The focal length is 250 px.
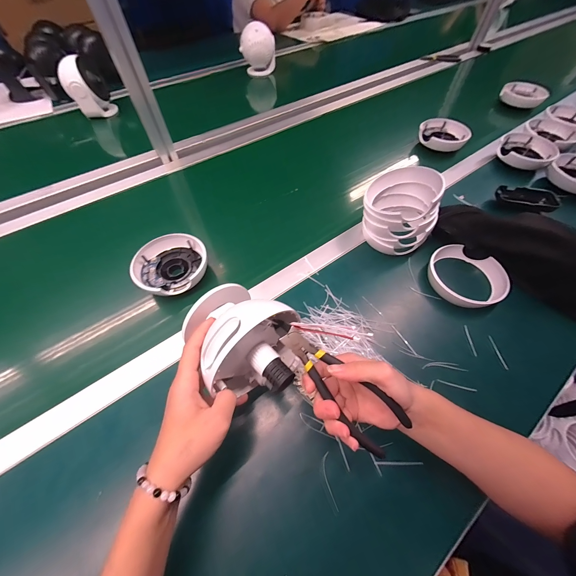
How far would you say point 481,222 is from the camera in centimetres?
39.2

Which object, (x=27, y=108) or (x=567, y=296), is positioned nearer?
(x=567, y=296)

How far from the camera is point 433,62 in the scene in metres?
1.04

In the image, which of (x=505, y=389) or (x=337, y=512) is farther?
(x=505, y=389)

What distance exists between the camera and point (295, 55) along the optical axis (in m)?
1.33

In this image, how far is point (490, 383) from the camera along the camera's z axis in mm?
337

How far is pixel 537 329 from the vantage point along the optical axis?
382mm

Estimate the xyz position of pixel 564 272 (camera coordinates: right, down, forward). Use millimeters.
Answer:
(415, -23, 372)

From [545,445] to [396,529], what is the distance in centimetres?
60.1

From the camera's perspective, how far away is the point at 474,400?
1.064 feet

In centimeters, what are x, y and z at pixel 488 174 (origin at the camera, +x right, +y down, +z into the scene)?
(49.8, -28.3, 61.6)

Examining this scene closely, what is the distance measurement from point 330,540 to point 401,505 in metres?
0.08

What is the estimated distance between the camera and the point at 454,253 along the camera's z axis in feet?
1.48

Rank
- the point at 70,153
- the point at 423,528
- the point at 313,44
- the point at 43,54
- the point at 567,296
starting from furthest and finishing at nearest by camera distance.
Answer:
1. the point at 313,44
2. the point at 70,153
3. the point at 43,54
4. the point at 567,296
5. the point at 423,528

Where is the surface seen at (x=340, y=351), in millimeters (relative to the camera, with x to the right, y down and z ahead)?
(76, 91, 357)

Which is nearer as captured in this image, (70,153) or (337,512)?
(337,512)

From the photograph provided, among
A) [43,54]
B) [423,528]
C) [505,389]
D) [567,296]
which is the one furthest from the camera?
[43,54]

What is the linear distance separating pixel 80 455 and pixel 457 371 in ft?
1.60

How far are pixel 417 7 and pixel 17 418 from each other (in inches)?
108.35

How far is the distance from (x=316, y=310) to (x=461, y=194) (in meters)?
0.44

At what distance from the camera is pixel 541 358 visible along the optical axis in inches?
14.24

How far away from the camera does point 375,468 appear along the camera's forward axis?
0.28 meters

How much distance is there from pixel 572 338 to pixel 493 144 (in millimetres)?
487
